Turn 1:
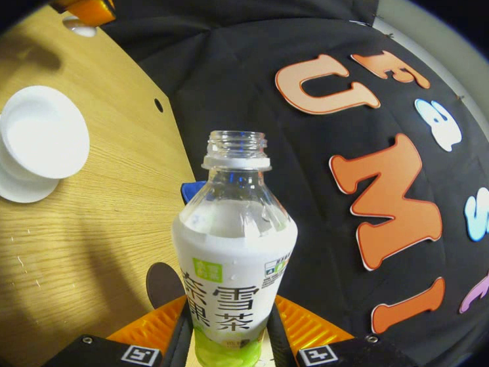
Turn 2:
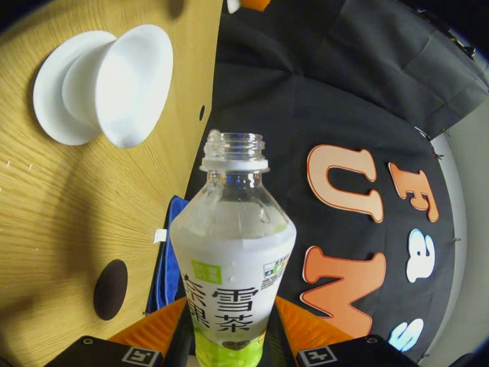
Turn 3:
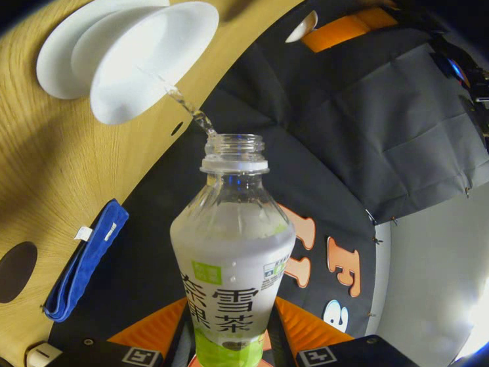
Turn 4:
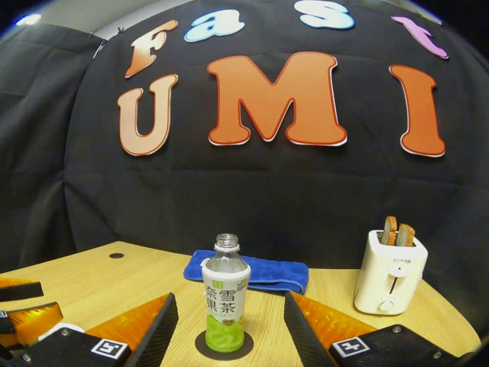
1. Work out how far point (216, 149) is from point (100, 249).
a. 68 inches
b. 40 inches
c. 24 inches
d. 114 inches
c
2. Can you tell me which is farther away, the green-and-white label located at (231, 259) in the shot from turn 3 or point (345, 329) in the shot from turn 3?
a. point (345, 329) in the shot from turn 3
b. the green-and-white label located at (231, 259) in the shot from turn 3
a
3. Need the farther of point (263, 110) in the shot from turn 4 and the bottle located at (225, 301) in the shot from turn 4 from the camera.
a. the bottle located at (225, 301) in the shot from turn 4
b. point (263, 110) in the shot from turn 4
b
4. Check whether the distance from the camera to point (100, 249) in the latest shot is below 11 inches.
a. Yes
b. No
b
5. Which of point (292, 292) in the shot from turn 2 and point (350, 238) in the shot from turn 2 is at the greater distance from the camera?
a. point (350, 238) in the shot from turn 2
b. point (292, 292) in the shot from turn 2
a
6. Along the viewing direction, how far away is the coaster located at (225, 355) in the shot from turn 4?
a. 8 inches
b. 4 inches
a
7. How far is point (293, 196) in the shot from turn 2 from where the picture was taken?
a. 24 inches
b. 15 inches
a
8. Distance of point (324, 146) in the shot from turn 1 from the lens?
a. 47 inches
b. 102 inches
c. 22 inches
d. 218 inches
c
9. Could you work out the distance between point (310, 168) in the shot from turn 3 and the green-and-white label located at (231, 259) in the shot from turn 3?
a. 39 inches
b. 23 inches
a
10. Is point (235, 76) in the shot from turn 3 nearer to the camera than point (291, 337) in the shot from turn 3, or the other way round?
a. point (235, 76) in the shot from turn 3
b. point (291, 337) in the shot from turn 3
b
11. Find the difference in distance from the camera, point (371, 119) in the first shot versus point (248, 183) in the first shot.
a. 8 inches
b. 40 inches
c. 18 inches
c
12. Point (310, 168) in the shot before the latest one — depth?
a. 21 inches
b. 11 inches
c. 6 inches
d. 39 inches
d
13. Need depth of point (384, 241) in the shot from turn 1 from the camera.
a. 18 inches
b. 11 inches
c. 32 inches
a
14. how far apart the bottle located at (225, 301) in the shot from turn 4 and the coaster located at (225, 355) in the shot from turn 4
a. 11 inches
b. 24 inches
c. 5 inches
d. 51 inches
c
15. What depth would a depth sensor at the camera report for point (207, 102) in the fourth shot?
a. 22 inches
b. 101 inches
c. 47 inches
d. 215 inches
a
